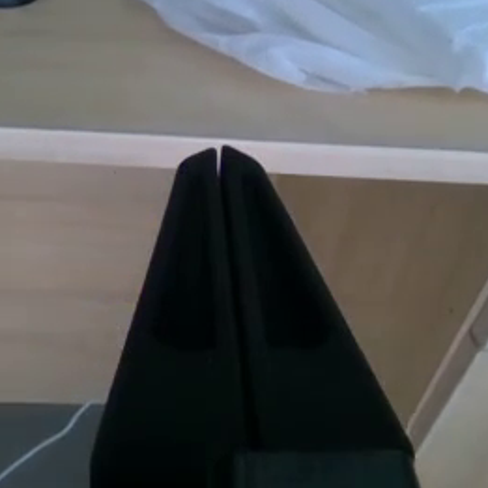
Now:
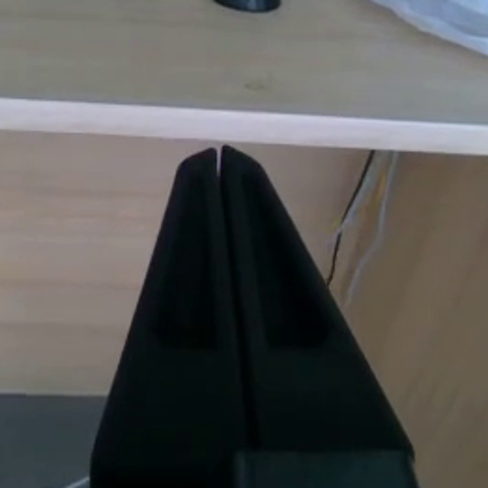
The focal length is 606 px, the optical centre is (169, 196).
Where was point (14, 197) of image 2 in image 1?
out of view
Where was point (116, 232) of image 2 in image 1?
[7, 237]
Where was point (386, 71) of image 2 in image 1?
[94, 73]
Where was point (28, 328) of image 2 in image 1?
out of view
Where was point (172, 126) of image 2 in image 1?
out of view
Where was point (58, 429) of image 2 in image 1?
out of view
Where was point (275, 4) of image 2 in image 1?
out of view
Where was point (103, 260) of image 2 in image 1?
out of view
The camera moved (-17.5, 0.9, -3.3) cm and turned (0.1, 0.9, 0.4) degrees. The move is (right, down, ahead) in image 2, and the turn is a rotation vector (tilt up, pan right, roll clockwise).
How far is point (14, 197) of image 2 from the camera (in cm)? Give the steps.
Match in image 1: out of view, so can't triangulate
Estimated depth ~ 87.9 cm
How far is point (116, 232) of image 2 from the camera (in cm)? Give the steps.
Match in image 1: (7, 237)
Lens distortion: small
With the camera's turn undone = (7, 237) rotated by (-0.1, -0.9, -0.4) degrees = (-3, 239)
Disparity in x = -3 - 116 = -119 px
Pixels from centre = -3 - 169 = -172 px
Depth = (focal length * move right - pixels from centre * move ahead) / disparity = (606 * (-17.5) - (-172) * (-3.3)) / (-119) = (-10605 - 567.6) / (-119) = -11172.6 / (-119) = 93.9 cm
